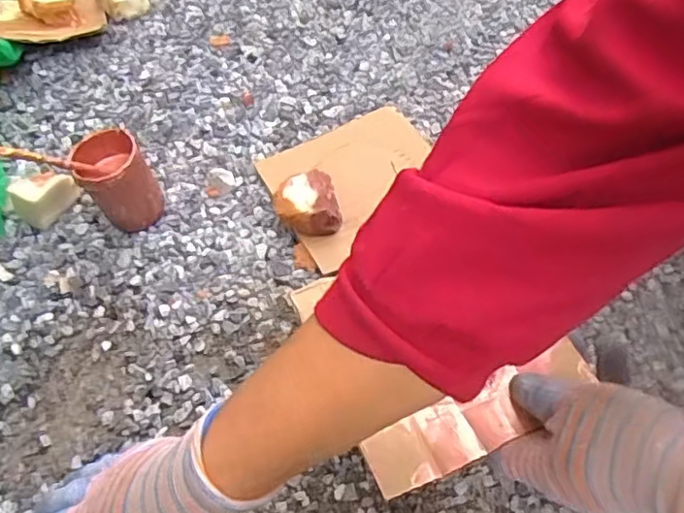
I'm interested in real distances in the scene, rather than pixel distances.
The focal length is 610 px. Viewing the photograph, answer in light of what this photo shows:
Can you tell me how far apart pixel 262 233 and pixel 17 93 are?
1.085ft

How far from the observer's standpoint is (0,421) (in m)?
0.458

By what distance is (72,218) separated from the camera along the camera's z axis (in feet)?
1.791

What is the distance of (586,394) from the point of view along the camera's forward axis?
0.333m

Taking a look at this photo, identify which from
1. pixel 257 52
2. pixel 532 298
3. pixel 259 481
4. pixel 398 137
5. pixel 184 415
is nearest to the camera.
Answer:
pixel 532 298

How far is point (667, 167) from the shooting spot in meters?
0.211

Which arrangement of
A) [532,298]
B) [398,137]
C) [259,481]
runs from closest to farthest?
[532,298] < [259,481] < [398,137]

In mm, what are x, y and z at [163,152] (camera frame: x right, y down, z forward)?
(-176, -102, 585)

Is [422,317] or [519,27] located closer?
[422,317]

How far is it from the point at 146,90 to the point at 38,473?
37.8 centimetres

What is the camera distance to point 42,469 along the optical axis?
44.3 centimetres

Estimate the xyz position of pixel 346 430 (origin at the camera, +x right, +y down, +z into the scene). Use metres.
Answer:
(0.001, 0.078, 0.289)

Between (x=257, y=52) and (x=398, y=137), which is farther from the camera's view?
(x=257, y=52)

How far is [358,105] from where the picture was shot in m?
0.614

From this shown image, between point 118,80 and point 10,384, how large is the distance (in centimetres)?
33.5

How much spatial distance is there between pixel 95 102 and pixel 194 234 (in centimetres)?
21.1

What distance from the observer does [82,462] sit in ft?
1.439

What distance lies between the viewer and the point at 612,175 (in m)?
0.217

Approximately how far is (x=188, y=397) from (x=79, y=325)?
0.116 meters

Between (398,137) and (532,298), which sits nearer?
(532,298)

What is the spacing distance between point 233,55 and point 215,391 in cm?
37.6

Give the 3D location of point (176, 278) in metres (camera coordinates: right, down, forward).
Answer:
(-0.139, 0.018, 0.509)

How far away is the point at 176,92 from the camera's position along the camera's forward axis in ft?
2.041
